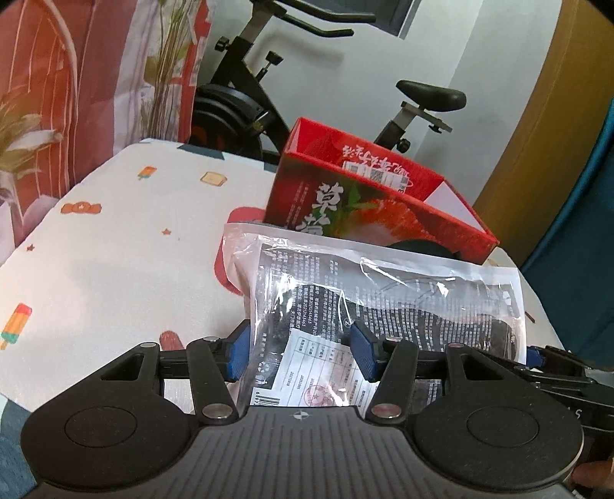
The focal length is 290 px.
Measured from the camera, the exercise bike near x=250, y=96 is 0.809 m away.
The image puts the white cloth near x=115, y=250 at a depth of 0.271 m.
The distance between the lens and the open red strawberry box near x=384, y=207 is 0.310 m.
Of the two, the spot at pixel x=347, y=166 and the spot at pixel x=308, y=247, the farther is the spot at pixel x=347, y=166.
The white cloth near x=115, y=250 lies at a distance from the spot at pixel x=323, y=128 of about 0.379 m.
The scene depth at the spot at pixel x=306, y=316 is 0.156 m.
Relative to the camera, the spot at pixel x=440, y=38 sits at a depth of 0.841 m.
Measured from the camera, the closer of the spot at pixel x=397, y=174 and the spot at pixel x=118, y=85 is the spot at pixel x=118, y=85.
